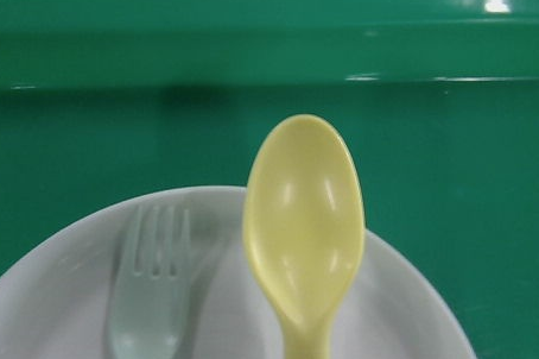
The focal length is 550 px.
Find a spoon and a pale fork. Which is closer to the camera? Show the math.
Spoon: pixel (303, 208), depth ≈ 16.2 cm
Pale fork: pixel (152, 283), depth ≈ 18.6 cm
Depths: 16.2 < 18.6
Closer: spoon
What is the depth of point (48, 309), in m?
0.184
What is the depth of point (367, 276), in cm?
19.2
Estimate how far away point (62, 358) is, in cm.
18.5
